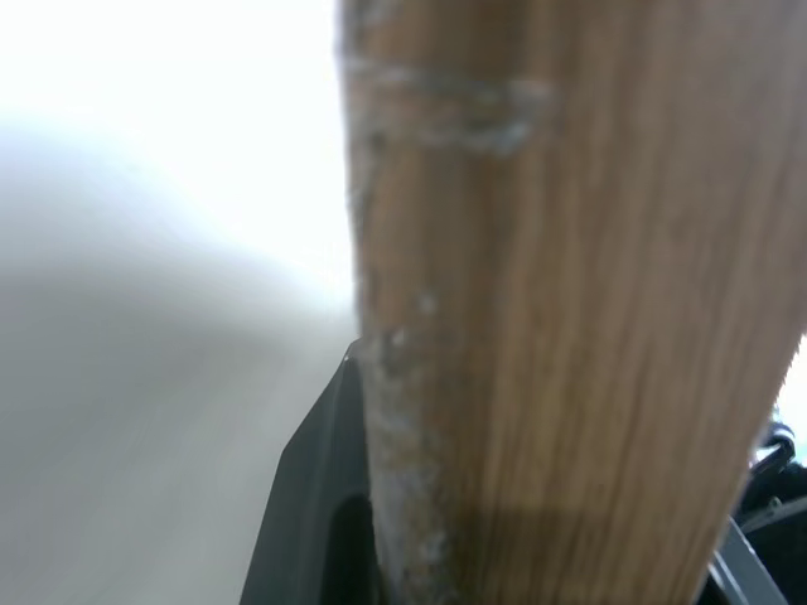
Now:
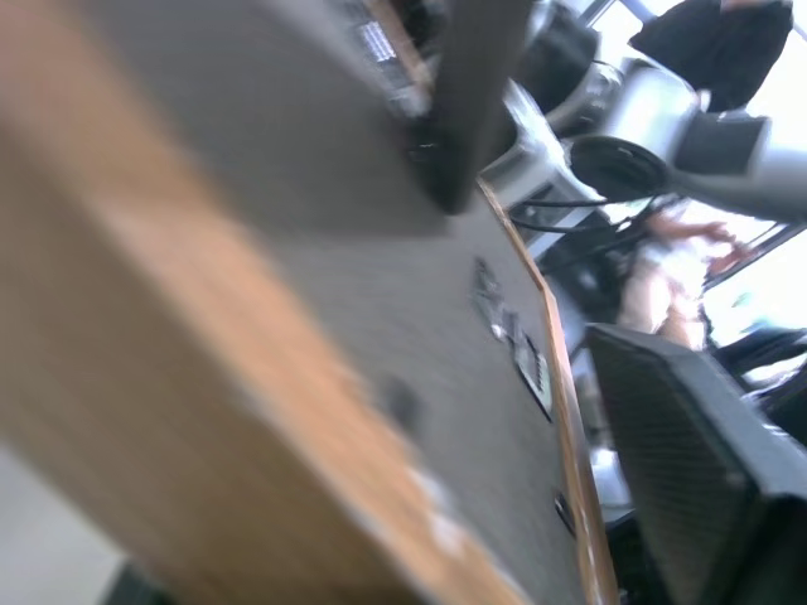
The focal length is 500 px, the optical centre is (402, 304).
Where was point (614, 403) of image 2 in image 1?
on the gripper
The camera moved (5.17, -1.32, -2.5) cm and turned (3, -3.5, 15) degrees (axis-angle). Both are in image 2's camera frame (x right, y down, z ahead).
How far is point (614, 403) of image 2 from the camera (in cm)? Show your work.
Match in image 1: it moves with the camera, so can't triangulate
Estimated depth ≈ 9.2 cm
